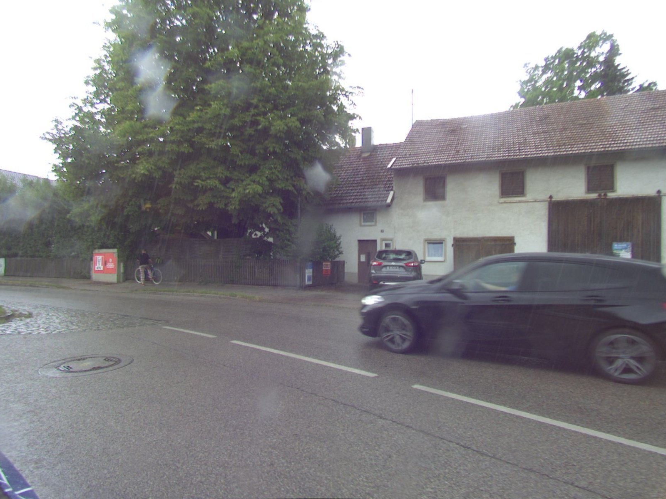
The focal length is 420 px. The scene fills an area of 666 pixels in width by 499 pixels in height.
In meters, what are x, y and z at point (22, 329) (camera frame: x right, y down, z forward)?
(-6.00, 1.51, 7.83)

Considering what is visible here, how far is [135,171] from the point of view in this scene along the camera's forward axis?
46.3ft

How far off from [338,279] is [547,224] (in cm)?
888

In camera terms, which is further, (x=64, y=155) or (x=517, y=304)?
(x=64, y=155)

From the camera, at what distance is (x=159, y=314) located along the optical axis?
9.87 m

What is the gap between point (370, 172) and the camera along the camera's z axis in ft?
72.4

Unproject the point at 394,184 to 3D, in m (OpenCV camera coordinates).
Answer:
(2.82, -2.94, 19.21)

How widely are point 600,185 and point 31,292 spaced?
888 inches

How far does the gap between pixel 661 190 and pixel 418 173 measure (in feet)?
28.9

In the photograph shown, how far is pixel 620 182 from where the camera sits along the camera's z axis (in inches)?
629

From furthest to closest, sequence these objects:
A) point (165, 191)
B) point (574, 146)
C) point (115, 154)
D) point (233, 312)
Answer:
point (165, 191) > point (574, 146) > point (115, 154) > point (233, 312)

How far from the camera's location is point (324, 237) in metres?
16.0

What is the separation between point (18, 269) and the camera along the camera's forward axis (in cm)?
2312

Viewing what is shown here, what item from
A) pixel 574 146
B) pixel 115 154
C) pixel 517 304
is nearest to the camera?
pixel 517 304

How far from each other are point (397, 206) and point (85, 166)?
502 inches

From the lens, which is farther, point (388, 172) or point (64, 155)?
point (388, 172)

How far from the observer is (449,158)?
58.8 ft

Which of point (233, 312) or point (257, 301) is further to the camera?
point (257, 301)

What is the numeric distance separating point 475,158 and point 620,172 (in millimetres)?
5161

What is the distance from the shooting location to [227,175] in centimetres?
1435

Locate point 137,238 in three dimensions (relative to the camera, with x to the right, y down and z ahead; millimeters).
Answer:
(-9052, -469, 18889)

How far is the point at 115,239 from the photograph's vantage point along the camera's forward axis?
65.0 ft

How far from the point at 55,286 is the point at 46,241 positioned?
5.62m
